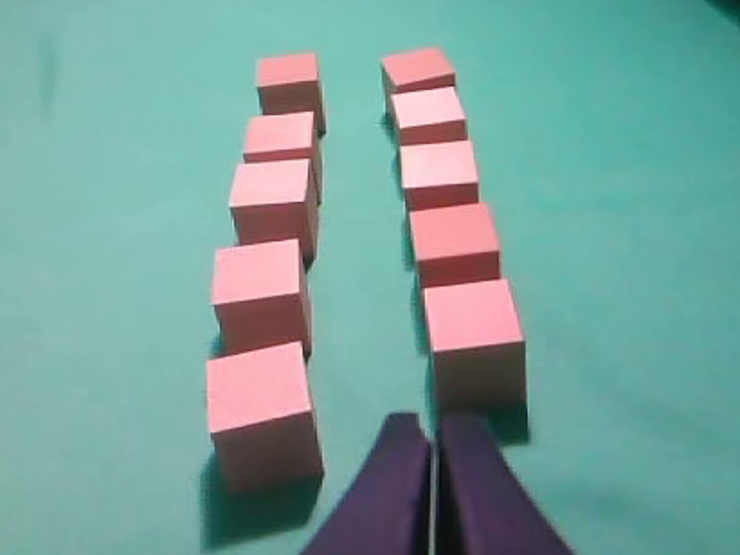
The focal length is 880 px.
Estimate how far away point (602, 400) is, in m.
0.283
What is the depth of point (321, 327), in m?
0.315
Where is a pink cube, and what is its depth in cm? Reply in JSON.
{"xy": [260, 408], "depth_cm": 25.4}
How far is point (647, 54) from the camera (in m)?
0.467
